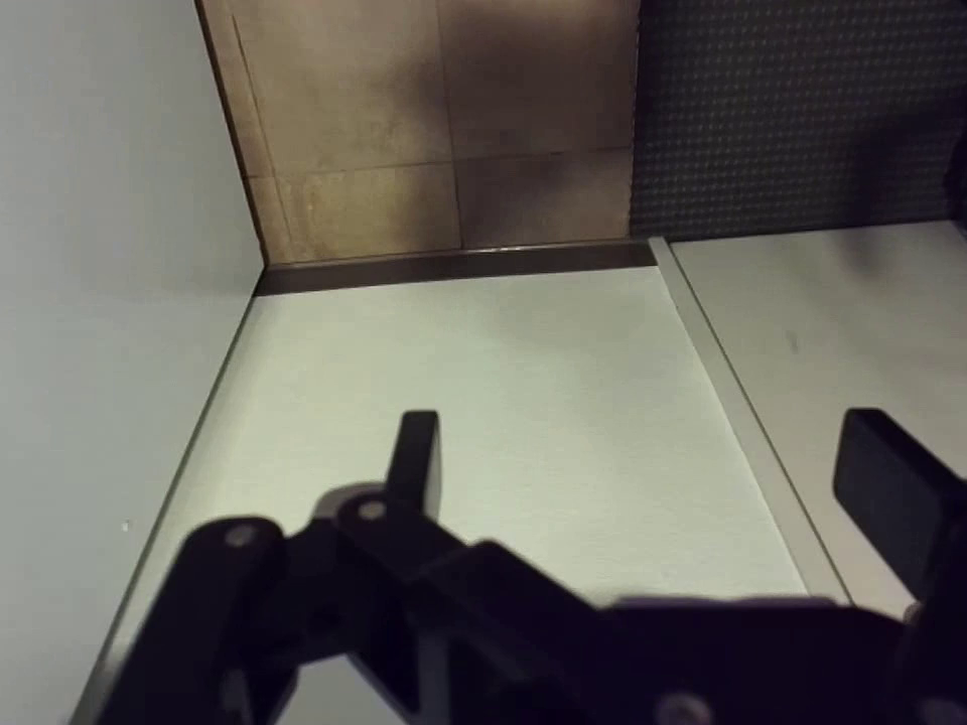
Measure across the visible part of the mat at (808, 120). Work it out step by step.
Actual size ~ 64.9 cm
Opposite edges: (636, 120), (964, 120)
Size in pixels = 964 - 636 = 328 px
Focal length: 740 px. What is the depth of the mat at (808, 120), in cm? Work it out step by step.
Distance = focal length * actual size / size in pixels = 740 * 64.9 / 328 = 146.4 cm
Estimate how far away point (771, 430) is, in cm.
108.6
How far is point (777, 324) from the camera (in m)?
1.295
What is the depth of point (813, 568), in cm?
89.2
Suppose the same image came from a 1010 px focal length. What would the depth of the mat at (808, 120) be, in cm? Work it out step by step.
Distance = focal length * actual size / size in pixels = 1010 * 64.9 / 328 = 199.8 cm
